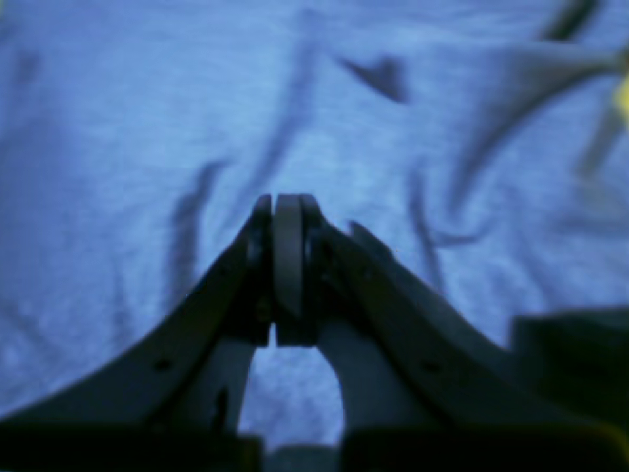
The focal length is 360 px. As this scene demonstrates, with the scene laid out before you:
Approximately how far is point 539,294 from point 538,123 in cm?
6.0

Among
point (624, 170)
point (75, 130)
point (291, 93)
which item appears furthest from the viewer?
point (75, 130)

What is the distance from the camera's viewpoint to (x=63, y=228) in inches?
9.56

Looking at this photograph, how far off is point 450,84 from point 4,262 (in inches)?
13.13

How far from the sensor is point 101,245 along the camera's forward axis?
0.734ft

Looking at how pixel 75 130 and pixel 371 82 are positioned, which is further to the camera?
pixel 75 130

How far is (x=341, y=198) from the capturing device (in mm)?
160

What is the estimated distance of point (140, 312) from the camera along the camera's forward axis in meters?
0.201

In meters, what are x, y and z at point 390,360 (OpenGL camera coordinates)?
(0.013, -0.021, -0.063)

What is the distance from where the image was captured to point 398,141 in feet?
0.502

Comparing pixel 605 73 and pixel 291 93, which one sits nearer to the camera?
pixel 605 73

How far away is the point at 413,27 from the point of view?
159 millimetres

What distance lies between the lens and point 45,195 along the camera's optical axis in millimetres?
260

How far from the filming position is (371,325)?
0.070 metres

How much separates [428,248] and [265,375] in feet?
0.300

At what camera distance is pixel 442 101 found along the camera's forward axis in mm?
148

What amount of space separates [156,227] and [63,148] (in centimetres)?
12.7

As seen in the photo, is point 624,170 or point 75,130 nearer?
point 624,170

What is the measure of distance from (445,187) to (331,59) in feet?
0.277

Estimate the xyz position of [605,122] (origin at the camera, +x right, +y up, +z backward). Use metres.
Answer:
(0.096, 0.038, -0.124)

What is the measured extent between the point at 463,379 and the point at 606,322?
0.289 ft

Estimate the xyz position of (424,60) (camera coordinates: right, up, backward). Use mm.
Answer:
(46, 74, -154)

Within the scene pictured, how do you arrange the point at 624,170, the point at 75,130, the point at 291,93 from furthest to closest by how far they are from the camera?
the point at 75,130 → the point at 291,93 → the point at 624,170
